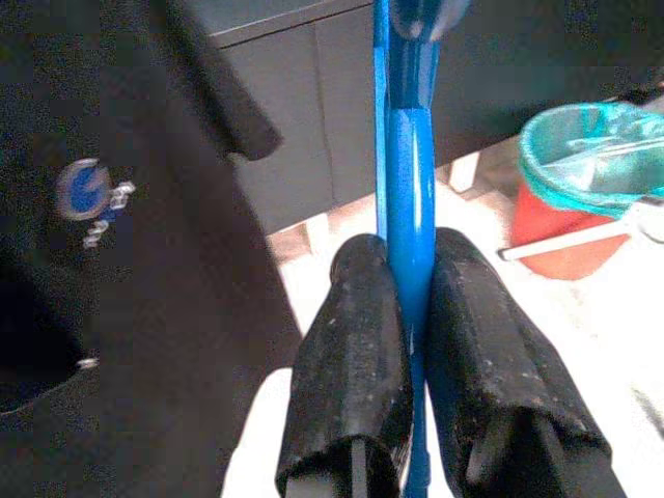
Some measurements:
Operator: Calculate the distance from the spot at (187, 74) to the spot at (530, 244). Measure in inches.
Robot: 27.7 inches
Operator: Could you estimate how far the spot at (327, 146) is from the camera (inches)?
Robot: 24.3 inches
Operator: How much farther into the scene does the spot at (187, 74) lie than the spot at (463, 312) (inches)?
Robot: 8.3 inches
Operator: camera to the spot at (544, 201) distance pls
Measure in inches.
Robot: 29.0 inches
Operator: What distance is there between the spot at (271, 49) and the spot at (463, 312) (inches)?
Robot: 18.5 inches
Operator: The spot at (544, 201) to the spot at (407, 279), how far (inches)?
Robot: 29.7 inches
